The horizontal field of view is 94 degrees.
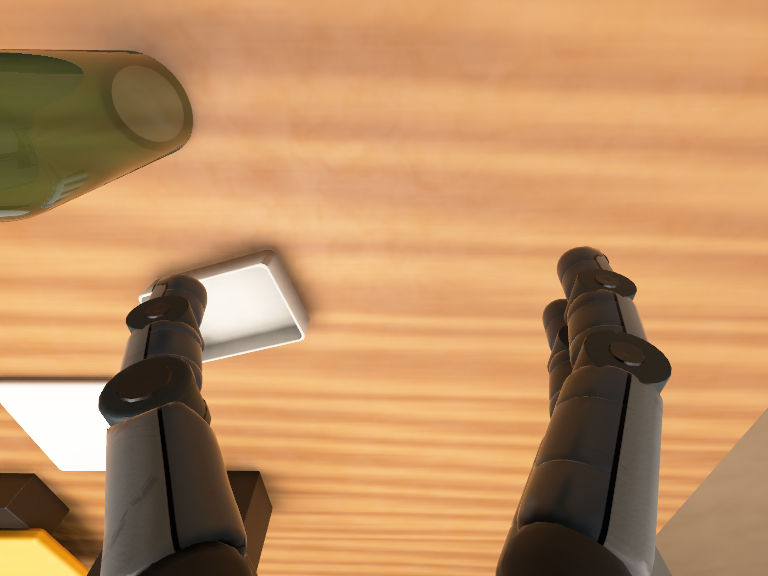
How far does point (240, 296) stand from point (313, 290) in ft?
0.238

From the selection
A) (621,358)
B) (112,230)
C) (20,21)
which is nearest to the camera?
(621,358)

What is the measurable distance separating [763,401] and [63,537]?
1.112 meters

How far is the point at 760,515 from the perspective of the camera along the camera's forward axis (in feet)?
6.810

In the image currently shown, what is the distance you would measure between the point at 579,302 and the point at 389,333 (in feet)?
0.985

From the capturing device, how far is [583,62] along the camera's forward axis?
0.248 meters

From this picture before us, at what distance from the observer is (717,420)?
1.492ft

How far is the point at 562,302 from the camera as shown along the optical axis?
0.387ft

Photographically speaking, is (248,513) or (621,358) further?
(248,513)

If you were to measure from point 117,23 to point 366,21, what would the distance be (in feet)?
0.542

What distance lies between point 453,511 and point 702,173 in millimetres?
565

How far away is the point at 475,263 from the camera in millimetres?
335

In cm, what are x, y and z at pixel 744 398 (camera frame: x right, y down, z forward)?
(43.3, 13.3, 43.2)

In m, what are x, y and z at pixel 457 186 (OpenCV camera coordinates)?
(0.060, -0.083, 0.296)

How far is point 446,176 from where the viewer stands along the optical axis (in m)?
0.291

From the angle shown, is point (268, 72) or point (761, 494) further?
point (761, 494)

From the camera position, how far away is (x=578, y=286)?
92mm

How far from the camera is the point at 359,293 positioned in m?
0.355

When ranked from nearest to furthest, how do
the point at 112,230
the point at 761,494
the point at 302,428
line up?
the point at 112,230 → the point at 302,428 → the point at 761,494

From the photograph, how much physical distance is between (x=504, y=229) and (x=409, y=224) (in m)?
0.084

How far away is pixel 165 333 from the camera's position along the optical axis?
0.089 m

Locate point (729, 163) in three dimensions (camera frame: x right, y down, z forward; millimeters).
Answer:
(272, -98, 283)
